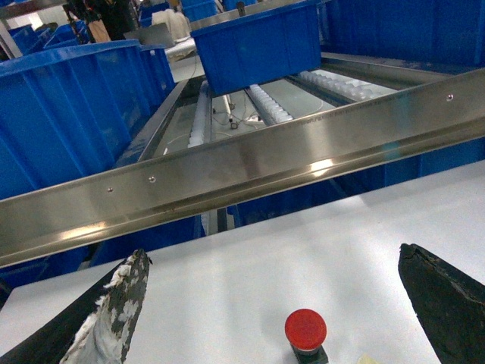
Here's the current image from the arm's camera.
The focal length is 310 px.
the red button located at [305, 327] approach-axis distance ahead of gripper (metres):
0.100
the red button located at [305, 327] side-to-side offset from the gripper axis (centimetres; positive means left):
-4.4
